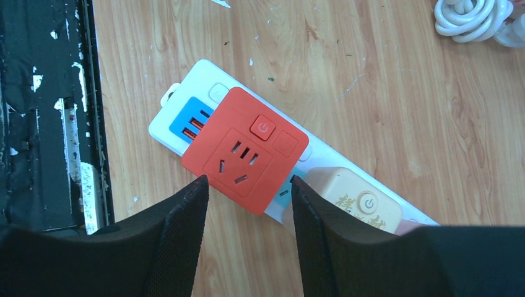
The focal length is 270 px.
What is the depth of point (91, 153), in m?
0.229
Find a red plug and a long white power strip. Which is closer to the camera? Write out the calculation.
Red plug: at (246, 148), depth: about 16.2 cm
Long white power strip: at (207, 83), depth: about 21.9 cm
Compare the depths: 16.2 < 21.9
Answer: red plug
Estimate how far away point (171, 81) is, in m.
0.244
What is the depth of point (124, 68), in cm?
23.8
